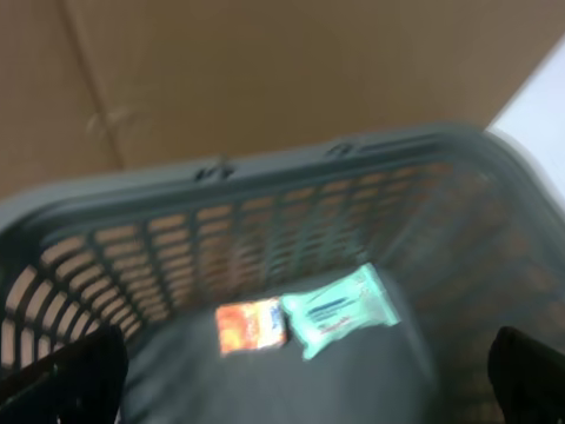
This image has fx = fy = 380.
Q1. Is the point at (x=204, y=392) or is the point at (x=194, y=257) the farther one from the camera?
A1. The point at (x=204, y=392).

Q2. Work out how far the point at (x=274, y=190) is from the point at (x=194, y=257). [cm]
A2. 10.4 cm.

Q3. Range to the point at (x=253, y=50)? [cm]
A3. 38.1 cm.

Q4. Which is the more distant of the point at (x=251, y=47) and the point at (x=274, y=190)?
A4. The point at (x=251, y=47).

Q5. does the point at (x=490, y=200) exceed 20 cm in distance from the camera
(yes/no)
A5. Yes.

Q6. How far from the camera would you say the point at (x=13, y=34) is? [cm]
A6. 30.8 cm.

